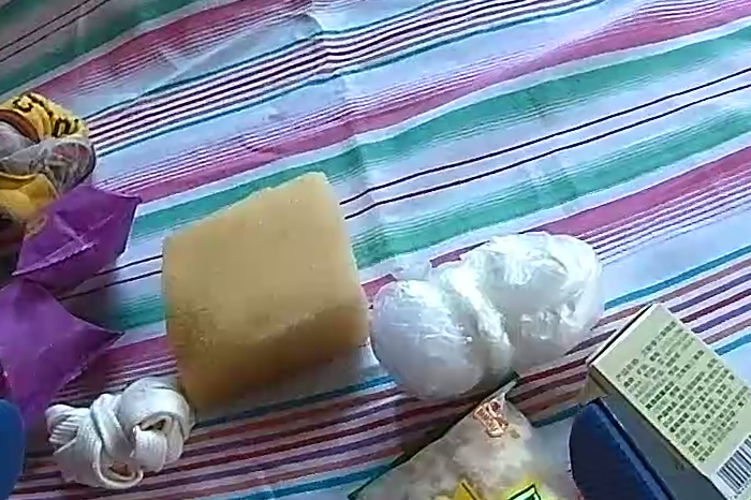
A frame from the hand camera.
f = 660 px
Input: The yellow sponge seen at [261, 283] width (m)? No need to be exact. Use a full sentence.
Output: The span of the yellow sponge seen at [261, 283] from edge to edge is 0.07 m.
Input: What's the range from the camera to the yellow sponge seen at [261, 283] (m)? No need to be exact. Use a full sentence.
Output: The camera is separated from the yellow sponge seen at [261, 283] by 0.21 m.
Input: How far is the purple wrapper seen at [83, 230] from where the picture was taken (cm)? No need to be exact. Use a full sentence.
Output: Seen from the camera, the purple wrapper seen at [83, 230] lies at a depth of 25 cm.
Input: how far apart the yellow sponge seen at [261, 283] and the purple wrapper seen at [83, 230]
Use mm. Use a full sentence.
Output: The Euclidean distance from the yellow sponge seen at [261, 283] to the purple wrapper seen at [83, 230] measures 81 mm.
